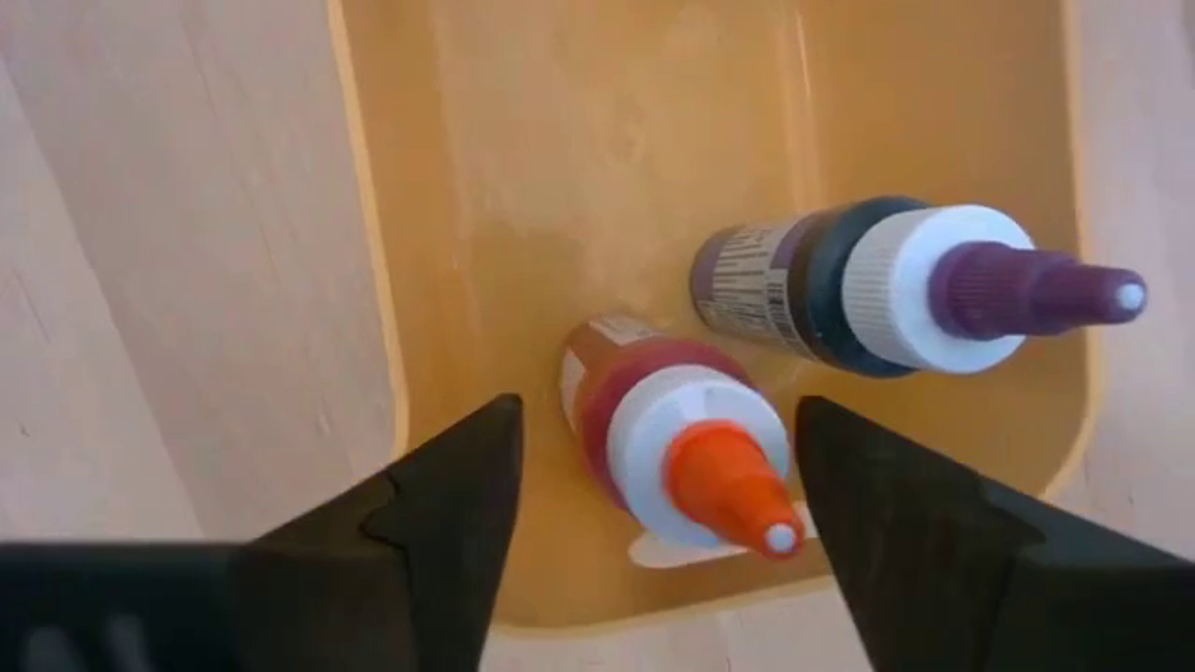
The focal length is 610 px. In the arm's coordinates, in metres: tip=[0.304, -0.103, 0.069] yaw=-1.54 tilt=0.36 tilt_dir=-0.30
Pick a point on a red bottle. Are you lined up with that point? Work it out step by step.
Red bottle: at (671, 434)
Where the gripper would land: (653, 436)
Offset right in the picture ≈ -0.001 m
Offset up in the picture ≈ 0.004 m
Picture right, in the arm's axes = (cos(yaw), sin(yaw)) = (cos(-1.54), sin(-1.54)) = (0.031, -1.000)
Picture up, in the arm's axes = (-sin(yaw), cos(yaw)) = (1.000, 0.031)
Move = offset right * picture right + offset up * picture up = -0.001 * (0.031, -1.000) + 0.004 * (1.000, 0.031) = (0.004, 0.001) m
New position = tip + move = (0.304, -0.103) + (0.004, 0.001) = (0.308, -0.102) m
Distance to move = sqrt(0.004^2 + 0.001^2) = 0.004 m
Lined up (within 0.02 m)? 0.004 < 0.02, so yes
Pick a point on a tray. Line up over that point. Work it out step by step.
Tray: at (450, 131)
Where the gripper would land: (653, 436)
Offset right in the picture ≈ -0.044 m
Offset up in the picture ≈ 0.075 m
Picture right, in the arm's axes = (cos(yaw), sin(yaw)) = (cos(-1.54), sin(-1.54)) = (0.031, -1.000)
Picture up, in the arm's axes = (-sin(yaw), cos(yaw)) = (1.000, 0.031)
Move = offset right * picture right + offset up * picture up = -0.044 * (0.031, -1.000) + 0.075 * (1.000, 0.031) = (0.074, 0.046) m
New position = tip + move = (0.304, -0.103) + (0.074, 0.046) = (0.378, -0.057) m
Distance to move = sqrt(0.074^2 + 0.046^2) = 0.087 m
Lined up before moving (within 0.02 m)? 0.087 >= 0.02, so no
